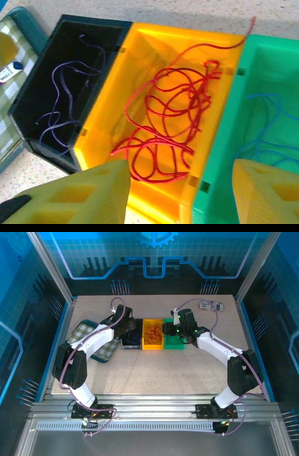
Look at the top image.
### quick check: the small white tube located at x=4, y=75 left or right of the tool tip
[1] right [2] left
[2] left

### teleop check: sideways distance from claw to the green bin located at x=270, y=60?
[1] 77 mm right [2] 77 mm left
[1] 77 mm right

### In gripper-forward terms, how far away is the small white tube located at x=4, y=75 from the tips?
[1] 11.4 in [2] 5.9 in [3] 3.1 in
[1] 11.4 in

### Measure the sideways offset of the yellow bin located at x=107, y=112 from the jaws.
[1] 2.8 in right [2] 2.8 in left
[2] 2.8 in left

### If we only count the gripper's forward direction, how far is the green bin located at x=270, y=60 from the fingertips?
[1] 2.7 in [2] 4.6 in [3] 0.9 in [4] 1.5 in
[2] 4.6 in

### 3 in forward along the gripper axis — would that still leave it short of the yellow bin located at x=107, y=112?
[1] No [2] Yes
[2] Yes

